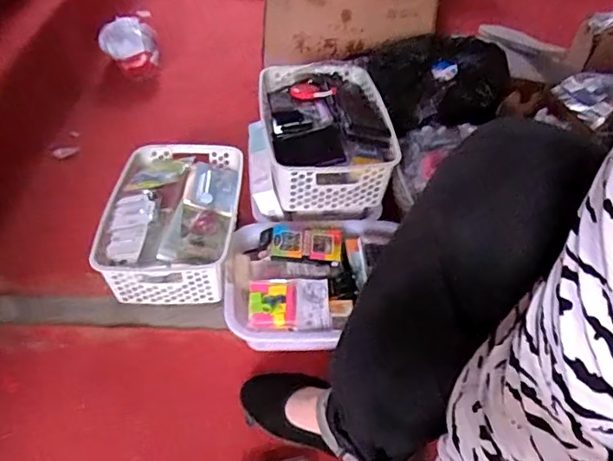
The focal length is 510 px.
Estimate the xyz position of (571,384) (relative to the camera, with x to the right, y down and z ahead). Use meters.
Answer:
(0.120, 0.070, 0.234)

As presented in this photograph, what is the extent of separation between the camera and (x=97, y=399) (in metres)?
0.67

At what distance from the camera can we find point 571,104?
0.89 m

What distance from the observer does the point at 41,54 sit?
40.97 inches

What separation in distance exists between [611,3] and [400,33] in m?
1.59

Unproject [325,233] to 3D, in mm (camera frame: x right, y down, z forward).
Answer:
(28, 5, 781)

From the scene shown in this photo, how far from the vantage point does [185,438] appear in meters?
0.64

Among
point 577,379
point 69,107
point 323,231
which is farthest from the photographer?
point 69,107

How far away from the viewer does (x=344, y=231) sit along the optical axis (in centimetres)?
78.8

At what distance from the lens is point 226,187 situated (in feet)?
2.90

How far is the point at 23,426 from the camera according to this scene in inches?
25.32

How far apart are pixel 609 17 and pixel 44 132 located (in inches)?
50.33

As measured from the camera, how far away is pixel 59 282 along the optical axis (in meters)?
0.83

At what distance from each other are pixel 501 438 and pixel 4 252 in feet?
2.93

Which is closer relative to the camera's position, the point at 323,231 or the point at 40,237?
the point at 323,231

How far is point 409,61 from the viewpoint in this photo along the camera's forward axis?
93.5 cm

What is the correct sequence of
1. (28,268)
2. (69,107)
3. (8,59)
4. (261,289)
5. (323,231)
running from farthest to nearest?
(69,107) > (8,59) > (28,268) > (323,231) > (261,289)

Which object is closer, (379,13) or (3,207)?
(3,207)

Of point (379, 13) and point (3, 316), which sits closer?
point (3, 316)

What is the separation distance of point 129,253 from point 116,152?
45.0cm

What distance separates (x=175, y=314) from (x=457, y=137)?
0.54 meters

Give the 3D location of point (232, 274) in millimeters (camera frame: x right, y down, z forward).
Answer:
(-106, 62, 733)

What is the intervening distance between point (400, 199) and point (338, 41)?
47.7 cm
